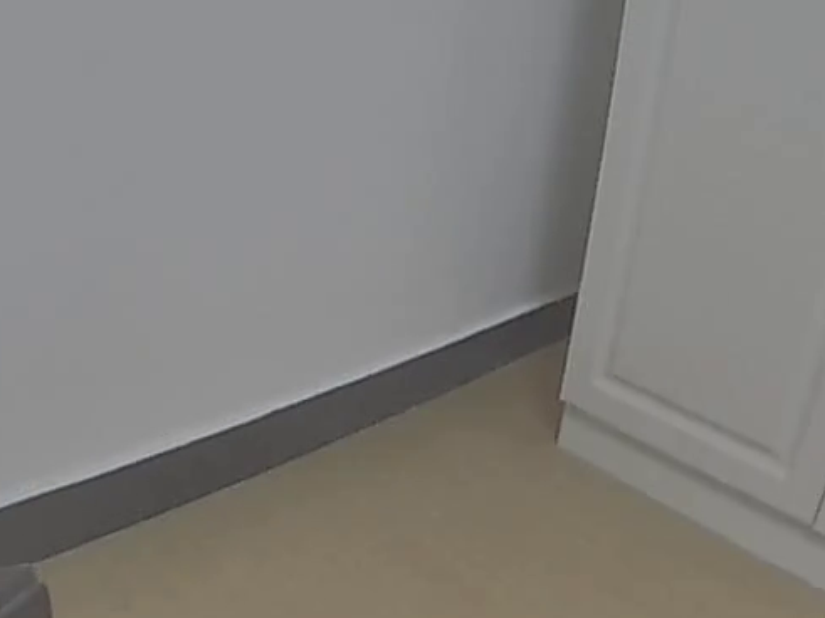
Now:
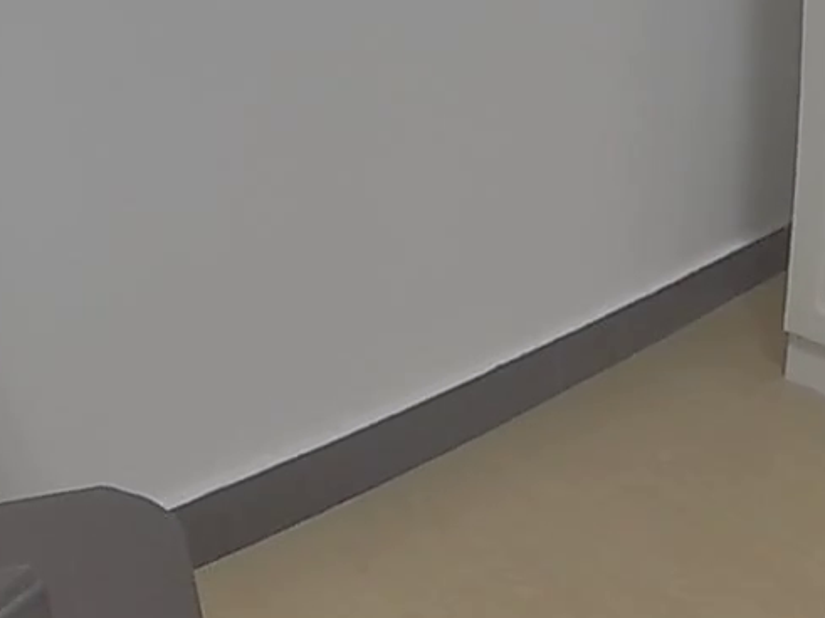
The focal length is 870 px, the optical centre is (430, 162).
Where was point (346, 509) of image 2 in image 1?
[110, 543]
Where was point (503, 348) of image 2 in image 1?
[281, 393]
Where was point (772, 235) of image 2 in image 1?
[553, 306]
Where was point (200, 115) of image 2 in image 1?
out of view
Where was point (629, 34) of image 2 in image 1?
[440, 96]
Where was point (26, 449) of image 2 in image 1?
out of view
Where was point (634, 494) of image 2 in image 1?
[398, 549]
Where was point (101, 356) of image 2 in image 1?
out of view
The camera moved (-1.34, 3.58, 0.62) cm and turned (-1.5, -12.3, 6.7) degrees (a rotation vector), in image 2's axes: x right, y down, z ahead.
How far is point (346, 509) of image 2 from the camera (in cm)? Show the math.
In image 1: (110, 543)
Lens distortion: too large to triangulate
Depth ≈ 100.6 cm
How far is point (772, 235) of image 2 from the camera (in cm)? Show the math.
In image 1: (553, 306)
Lens distortion: too large to triangulate
Depth ≈ 143.5 cm
